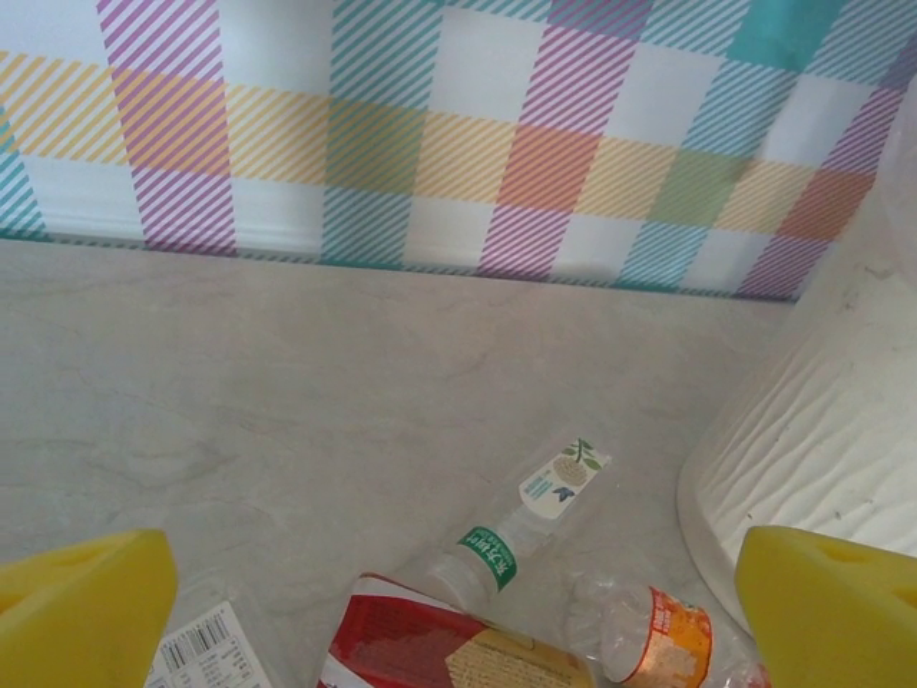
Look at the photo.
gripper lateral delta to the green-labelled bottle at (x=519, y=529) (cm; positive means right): 4.4
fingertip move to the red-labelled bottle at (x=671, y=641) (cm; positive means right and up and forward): [12.7, -22.2, 14.6]
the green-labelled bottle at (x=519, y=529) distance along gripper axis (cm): 20.4
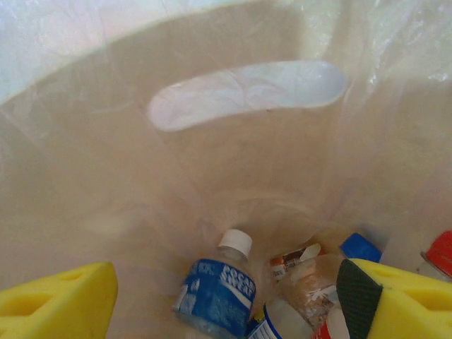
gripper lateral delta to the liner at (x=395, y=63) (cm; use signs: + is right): 6.1
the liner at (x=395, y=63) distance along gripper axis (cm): 3.9
